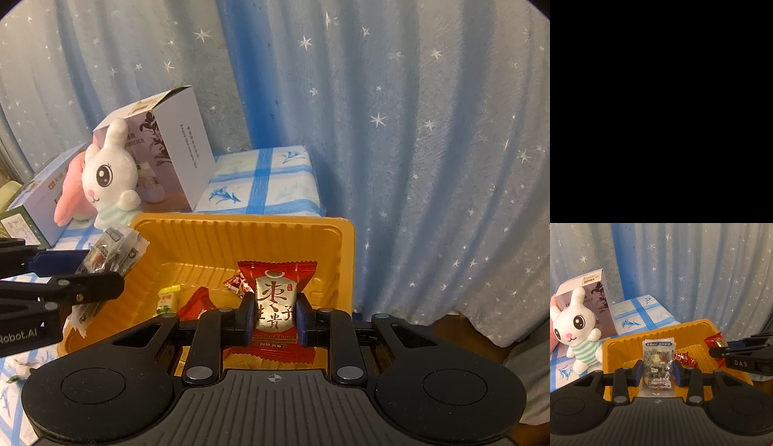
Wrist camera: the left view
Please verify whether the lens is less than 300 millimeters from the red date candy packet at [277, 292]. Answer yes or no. yes
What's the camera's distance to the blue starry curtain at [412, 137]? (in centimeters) roughly 40.1 centimeters
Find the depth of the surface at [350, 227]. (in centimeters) roughly 23.5 centimeters
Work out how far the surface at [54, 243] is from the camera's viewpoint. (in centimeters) roughly 42.5 centimeters
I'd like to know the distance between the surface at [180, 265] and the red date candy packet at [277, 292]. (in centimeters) roughly 22.7 centimeters
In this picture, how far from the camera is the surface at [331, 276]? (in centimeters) roughly 24.2 centimeters
